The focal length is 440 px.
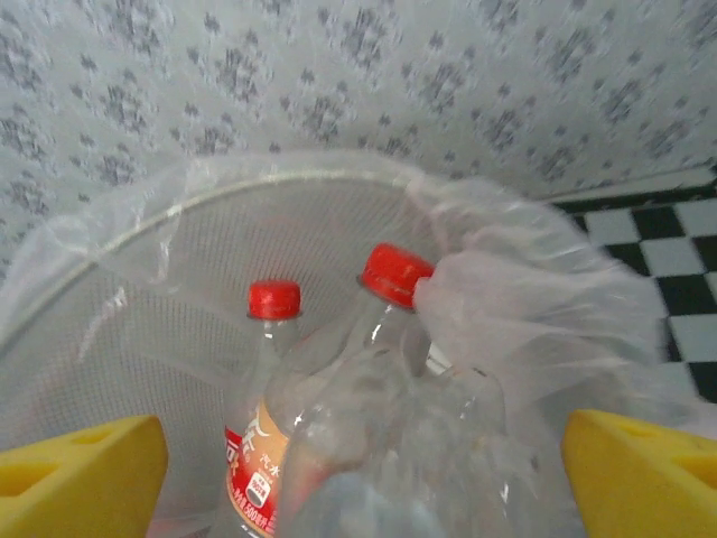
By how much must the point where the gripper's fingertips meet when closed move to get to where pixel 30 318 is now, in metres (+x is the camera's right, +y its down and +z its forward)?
(-0.135, -0.015, 0.083)

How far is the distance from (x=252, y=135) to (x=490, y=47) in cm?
23.6

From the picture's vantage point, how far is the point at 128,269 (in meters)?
0.212

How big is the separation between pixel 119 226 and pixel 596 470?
0.206 metres

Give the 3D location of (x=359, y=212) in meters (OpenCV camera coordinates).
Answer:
(0.000, -0.029, 0.224)

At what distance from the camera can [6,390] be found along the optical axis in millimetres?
175

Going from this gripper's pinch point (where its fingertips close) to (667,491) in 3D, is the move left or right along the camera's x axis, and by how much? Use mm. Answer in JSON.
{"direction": "right", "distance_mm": 44}

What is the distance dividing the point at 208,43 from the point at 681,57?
1.382ft

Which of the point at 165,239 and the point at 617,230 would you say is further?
the point at 617,230

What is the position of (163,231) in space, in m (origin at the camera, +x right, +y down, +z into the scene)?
(-0.097, -0.019, 0.215)

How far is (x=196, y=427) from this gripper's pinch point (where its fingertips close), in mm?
214

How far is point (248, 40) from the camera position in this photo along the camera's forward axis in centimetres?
36.2

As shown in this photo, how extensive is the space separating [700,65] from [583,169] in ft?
0.446

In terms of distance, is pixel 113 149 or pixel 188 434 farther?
pixel 113 149

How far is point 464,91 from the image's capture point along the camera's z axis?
1.350 ft

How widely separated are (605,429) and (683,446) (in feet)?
0.038

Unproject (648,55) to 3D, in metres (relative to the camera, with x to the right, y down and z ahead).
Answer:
(0.261, -0.194, 0.392)

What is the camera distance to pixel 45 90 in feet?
1.267

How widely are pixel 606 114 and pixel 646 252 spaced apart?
5.87 inches

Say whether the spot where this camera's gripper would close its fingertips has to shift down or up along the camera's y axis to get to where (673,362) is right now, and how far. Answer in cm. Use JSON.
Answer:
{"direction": "down", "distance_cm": 3.7}

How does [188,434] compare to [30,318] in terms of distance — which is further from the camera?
[188,434]

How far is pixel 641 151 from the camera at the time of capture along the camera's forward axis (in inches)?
18.98

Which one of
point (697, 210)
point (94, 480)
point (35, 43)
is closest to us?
point (94, 480)

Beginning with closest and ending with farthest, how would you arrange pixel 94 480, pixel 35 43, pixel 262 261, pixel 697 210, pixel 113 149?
pixel 94 480, pixel 262 261, pixel 35 43, pixel 697 210, pixel 113 149

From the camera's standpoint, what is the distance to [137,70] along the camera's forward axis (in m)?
0.376

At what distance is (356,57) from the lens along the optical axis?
380 mm

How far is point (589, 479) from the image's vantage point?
8.4cm
